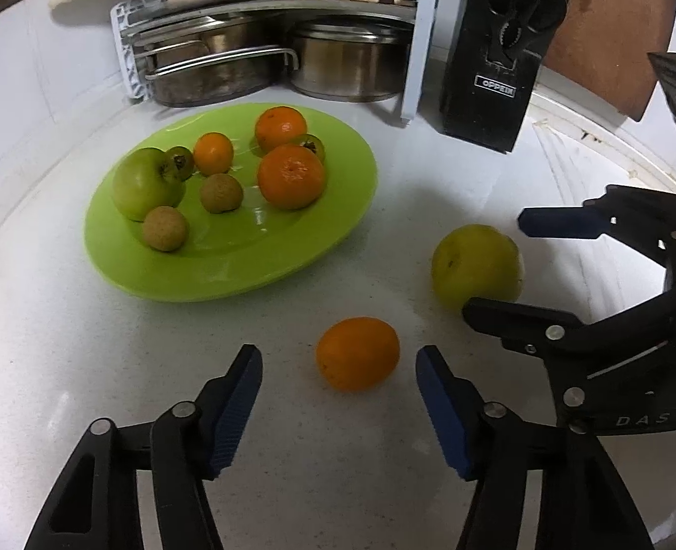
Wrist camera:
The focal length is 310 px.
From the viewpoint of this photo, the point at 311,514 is 10.0 cm away.
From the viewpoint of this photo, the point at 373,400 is 13.3 cm away.
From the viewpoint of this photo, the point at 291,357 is 14.3 cm away.
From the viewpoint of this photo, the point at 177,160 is 18.9 cm away.
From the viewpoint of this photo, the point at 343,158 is 21.5 cm away.
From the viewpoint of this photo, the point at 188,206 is 19.5 cm away.
